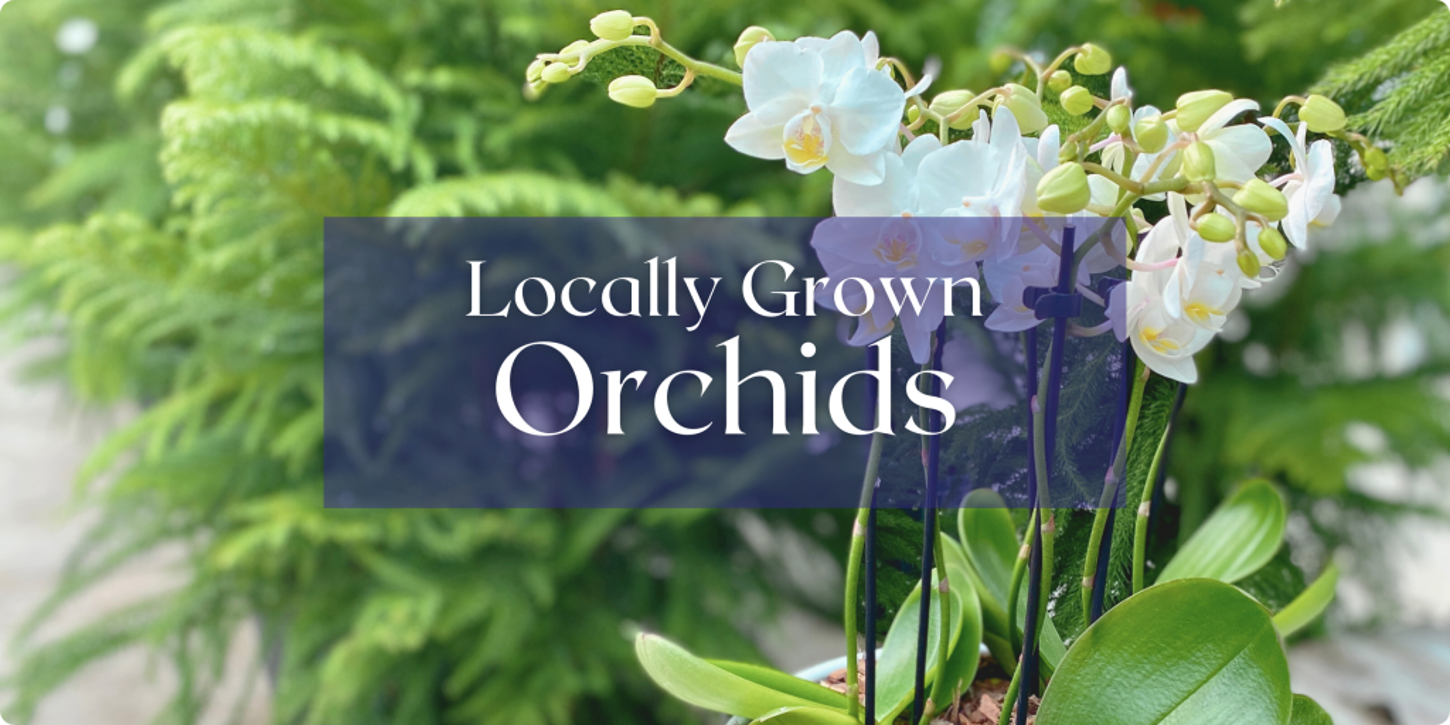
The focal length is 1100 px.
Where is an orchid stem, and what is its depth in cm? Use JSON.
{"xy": [1110, 490], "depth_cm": 40.9}
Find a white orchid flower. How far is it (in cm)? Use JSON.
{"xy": [820, 106], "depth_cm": 35.7}
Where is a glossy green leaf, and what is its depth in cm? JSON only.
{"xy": [708, 681], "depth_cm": 41.8}
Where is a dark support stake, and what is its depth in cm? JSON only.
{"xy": [1120, 493], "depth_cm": 45.1}
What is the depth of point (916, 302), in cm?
37.8
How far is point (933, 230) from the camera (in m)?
0.36
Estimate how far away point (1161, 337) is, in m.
0.39
